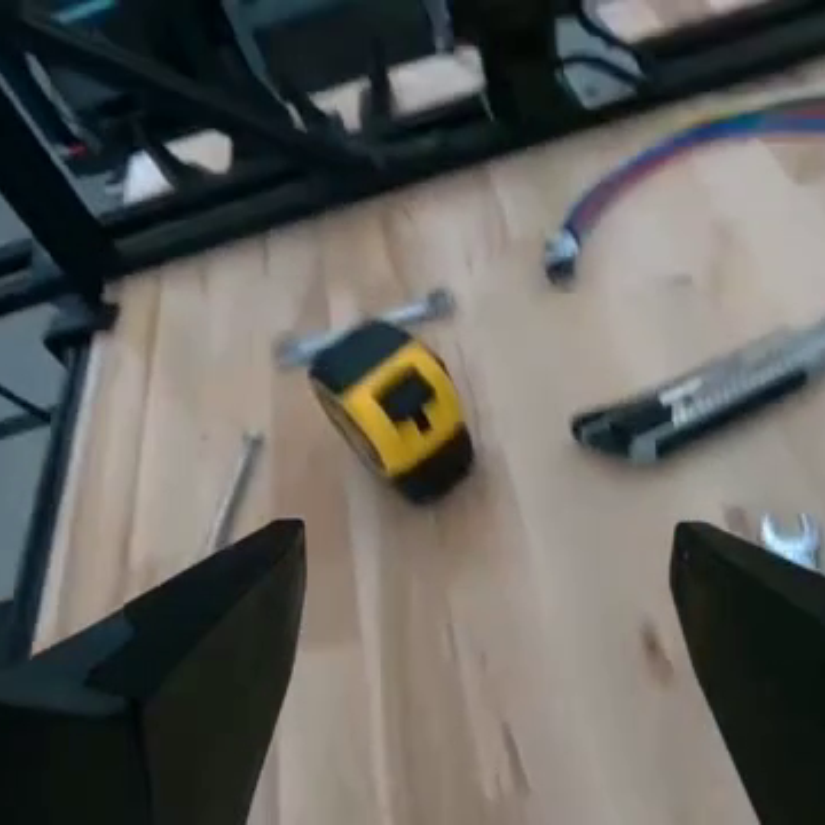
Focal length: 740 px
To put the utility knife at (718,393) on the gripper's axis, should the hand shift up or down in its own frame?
down

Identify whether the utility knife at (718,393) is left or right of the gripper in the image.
right

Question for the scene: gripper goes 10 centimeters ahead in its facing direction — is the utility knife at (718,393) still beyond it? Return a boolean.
true

